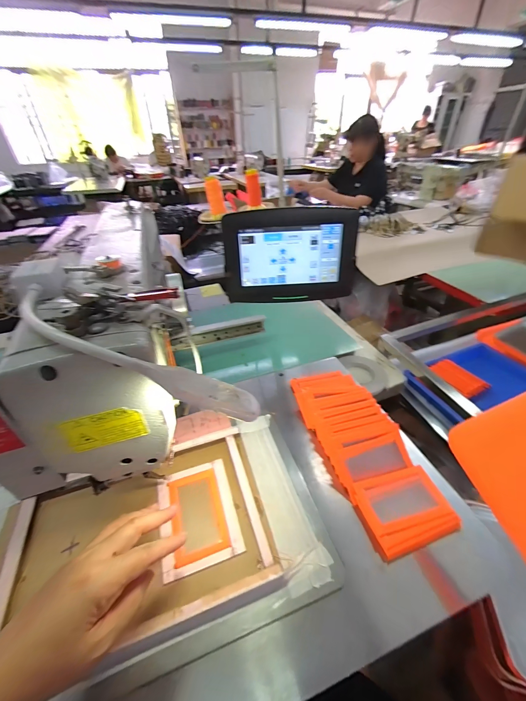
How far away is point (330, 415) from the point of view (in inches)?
17.06

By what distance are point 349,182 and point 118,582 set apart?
7.079 ft

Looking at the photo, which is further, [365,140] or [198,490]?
[365,140]

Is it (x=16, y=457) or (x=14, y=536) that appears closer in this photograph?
(x=16, y=457)

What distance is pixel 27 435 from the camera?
23.6 centimetres

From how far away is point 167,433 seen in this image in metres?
0.271

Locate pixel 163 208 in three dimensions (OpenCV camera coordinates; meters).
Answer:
(-0.554, -0.791, 1.571)

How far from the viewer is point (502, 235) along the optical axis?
2.265ft

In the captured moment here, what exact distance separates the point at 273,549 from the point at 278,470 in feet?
0.321

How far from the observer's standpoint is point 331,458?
40.9 cm

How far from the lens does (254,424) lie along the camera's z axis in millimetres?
468

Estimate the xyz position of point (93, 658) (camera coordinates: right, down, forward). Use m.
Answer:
(-0.125, 0.226, 0.207)

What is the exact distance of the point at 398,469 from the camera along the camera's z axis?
0.383 m

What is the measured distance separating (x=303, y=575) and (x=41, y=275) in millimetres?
431

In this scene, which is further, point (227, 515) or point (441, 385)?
point (441, 385)

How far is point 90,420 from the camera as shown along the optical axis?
23.3 cm

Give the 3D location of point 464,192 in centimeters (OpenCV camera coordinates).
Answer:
(125.9, -98.7, 175.6)

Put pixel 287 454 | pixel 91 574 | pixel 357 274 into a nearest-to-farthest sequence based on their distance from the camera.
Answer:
pixel 91 574 < pixel 287 454 < pixel 357 274

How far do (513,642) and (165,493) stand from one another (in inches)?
18.21

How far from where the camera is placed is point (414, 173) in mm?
2104

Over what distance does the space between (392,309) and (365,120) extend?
116.0cm

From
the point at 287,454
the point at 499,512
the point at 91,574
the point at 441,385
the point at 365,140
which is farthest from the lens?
the point at 365,140

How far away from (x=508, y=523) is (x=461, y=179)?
2.209 metres
